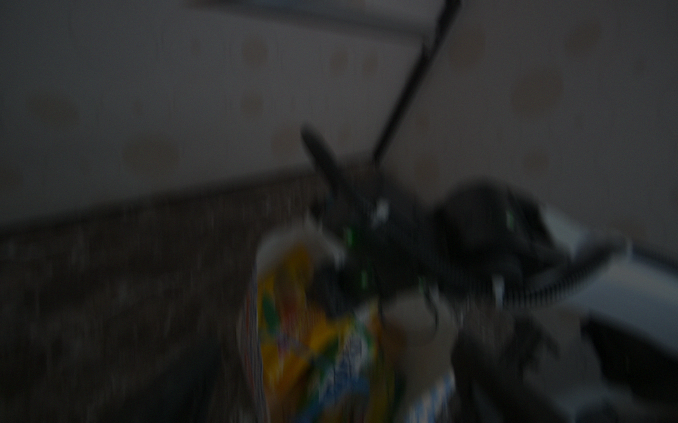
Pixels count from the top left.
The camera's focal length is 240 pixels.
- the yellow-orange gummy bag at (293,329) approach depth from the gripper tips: 7 in
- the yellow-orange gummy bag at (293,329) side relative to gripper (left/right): left
